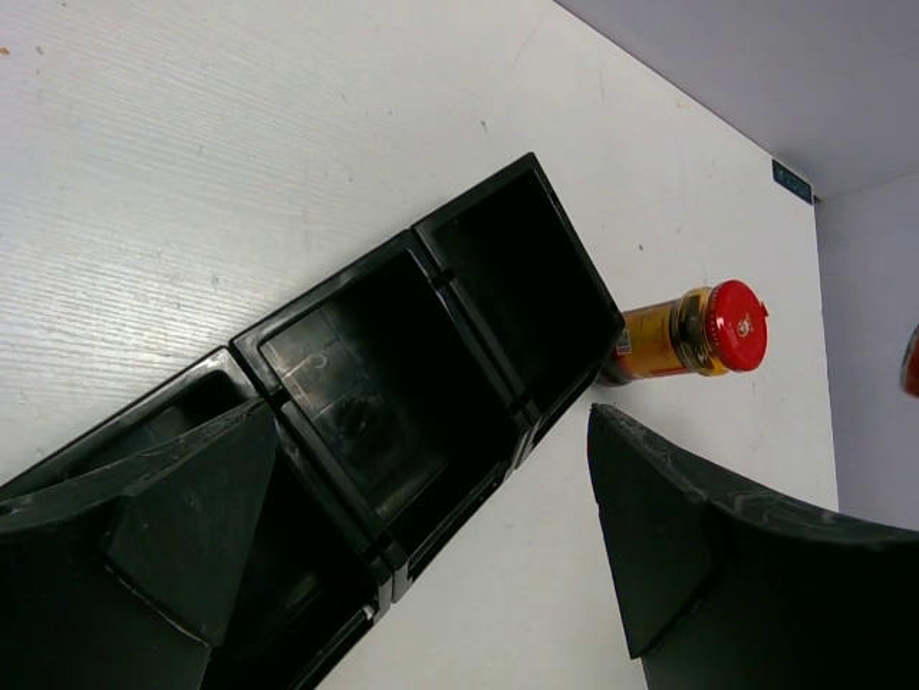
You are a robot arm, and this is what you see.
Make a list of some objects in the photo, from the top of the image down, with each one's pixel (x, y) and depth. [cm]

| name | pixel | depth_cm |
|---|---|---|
| black plastic bin | [513, 260] | 43.6 |
| glass jar with red lid | [720, 329] | 38.1 |
| black plastic bin | [374, 370] | 37.7 |
| black plastic bin | [312, 582] | 32.9 |

